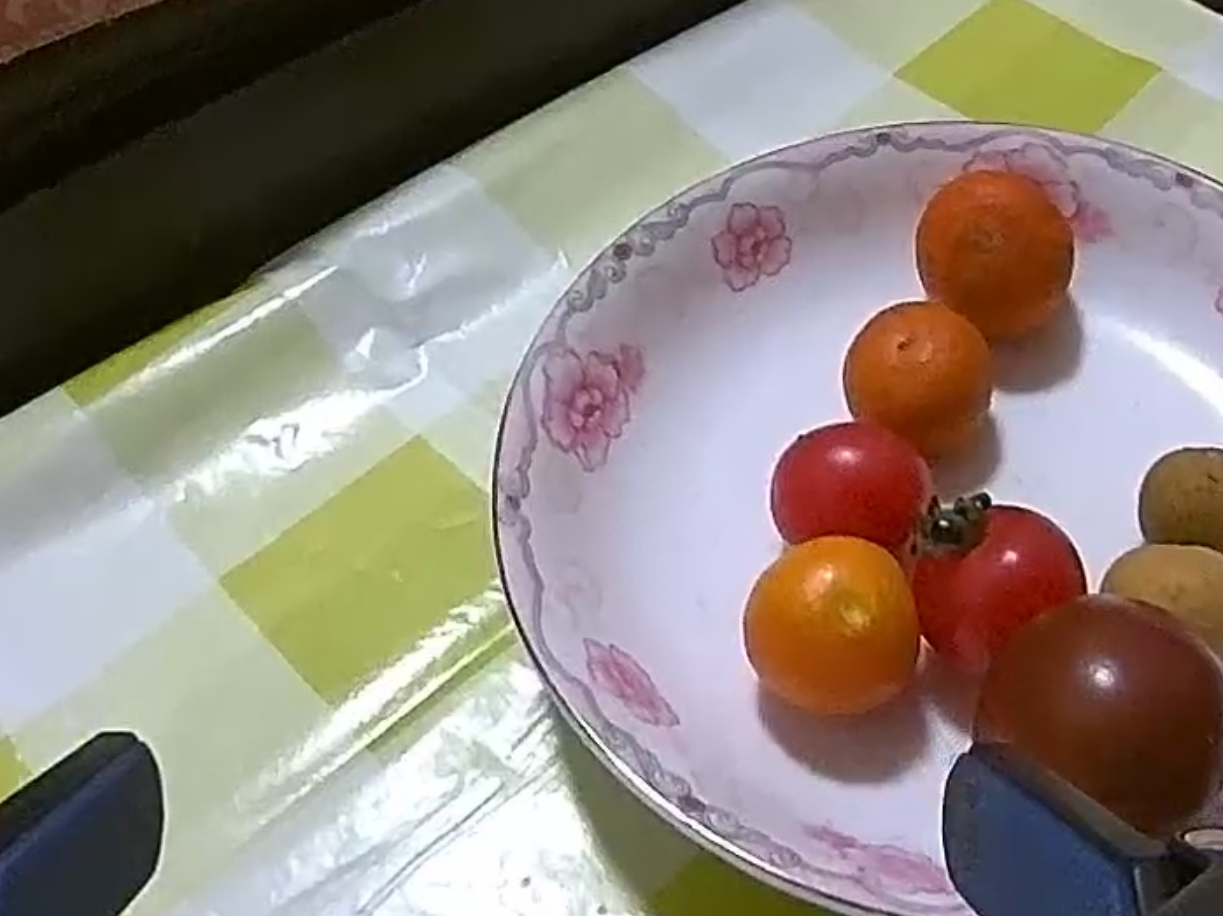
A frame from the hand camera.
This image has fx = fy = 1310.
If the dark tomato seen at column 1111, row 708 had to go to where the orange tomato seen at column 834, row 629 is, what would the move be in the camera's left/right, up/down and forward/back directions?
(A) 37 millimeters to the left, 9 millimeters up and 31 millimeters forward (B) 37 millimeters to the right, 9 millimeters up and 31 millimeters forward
A

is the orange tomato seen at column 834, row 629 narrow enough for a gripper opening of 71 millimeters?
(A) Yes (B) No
A

